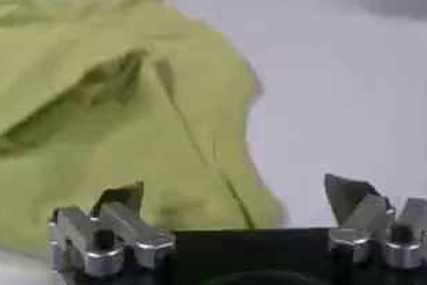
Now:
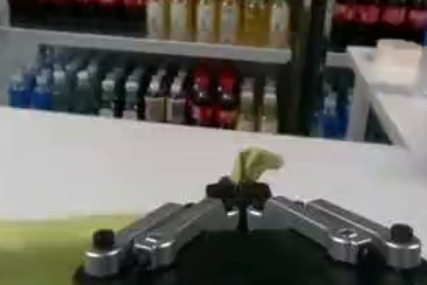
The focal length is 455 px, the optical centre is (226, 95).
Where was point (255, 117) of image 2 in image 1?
out of view
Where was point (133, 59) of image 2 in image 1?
out of view
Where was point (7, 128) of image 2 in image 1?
out of view
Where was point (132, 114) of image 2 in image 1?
out of view
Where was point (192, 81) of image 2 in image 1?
out of view
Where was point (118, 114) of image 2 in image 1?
out of view
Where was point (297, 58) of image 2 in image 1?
out of view
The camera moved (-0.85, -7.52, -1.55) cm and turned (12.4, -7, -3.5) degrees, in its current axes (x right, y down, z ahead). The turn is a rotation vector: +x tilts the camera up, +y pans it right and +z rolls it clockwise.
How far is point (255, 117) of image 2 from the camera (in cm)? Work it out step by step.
Match in image 1: out of view, so can't triangulate
Depth ≈ 141.0 cm
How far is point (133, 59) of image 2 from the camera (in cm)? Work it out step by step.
Match in image 1: out of view, so can't triangulate
Depth ≈ 158.9 cm
